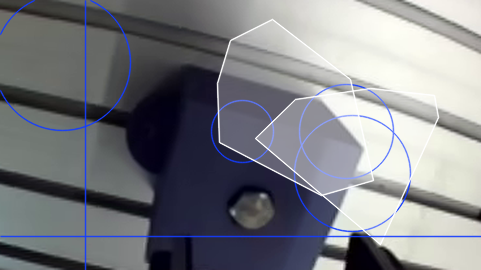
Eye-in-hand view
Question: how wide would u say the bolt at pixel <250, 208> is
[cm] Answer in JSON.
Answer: {"estimate_cm": 1.7}

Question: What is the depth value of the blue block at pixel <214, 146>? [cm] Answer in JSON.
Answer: {"estimate_cm": 19.4}

